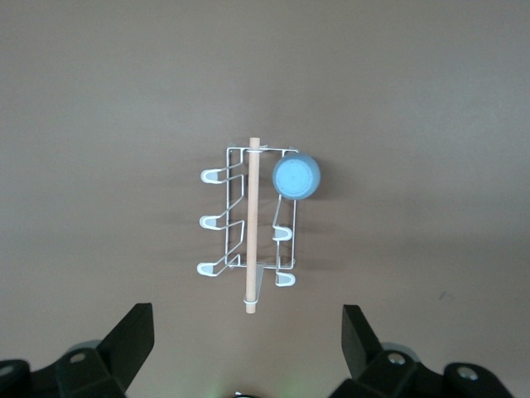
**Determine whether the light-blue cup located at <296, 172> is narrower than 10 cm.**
Yes

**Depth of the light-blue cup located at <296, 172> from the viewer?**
The z-distance from the camera to the light-blue cup located at <296, 172> is 17.3 in.

